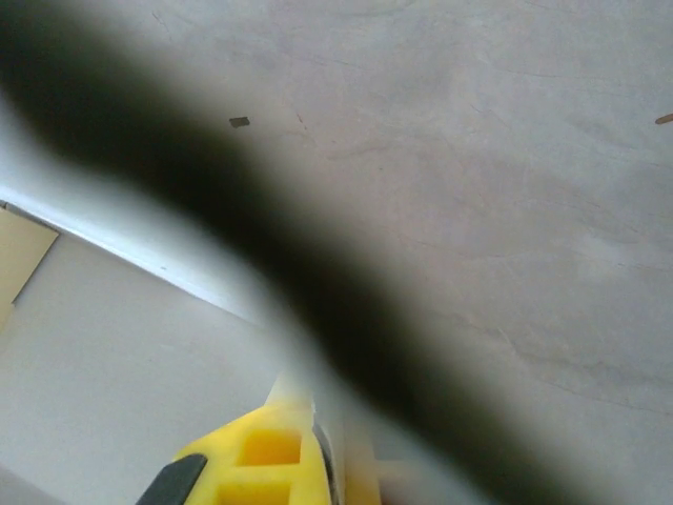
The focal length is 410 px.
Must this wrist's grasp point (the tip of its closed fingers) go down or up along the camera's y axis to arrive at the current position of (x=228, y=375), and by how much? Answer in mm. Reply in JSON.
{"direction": "down", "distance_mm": 33}

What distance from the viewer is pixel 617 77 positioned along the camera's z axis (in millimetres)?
272

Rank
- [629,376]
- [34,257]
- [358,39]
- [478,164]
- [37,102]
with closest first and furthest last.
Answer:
[629,376] → [478,164] → [34,257] → [358,39] → [37,102]

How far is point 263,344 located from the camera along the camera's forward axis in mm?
236

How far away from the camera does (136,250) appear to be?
27.2 cm

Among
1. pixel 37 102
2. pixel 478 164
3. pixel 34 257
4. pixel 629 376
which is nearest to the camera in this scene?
pixel 629 376

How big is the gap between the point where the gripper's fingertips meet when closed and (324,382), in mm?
135

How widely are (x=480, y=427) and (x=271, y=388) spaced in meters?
0.110

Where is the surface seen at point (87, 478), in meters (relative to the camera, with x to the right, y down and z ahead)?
(-0.132, 0.121, 0.221)

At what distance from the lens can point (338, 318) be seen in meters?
0.236

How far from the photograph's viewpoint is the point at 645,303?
0.216 metres

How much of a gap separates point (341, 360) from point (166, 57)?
290 millimetres

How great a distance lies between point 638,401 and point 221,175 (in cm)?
27.4

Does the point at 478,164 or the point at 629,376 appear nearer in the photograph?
the point at 629,376

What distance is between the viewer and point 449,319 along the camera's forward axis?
22.8cm

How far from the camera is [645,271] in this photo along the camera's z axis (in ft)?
0.730

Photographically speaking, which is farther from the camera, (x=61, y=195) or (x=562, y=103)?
(x=61, y=195)

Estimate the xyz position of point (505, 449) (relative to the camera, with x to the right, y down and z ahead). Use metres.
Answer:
(0.085, 0.096, 0.200)

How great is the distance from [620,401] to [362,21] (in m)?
0.309

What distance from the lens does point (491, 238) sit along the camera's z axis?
0.795ft

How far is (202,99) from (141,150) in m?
0.061

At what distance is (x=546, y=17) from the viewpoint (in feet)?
0.987

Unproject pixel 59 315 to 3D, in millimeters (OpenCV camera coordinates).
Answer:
(-175, 39, 263)

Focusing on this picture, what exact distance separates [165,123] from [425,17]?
216mm

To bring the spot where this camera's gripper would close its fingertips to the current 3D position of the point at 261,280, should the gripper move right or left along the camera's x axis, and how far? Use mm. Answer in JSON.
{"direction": "left", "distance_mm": 44}

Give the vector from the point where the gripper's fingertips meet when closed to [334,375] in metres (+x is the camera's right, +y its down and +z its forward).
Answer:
(0.000, 0.030, 0.131)

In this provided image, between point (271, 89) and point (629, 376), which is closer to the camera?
point (629, 376)
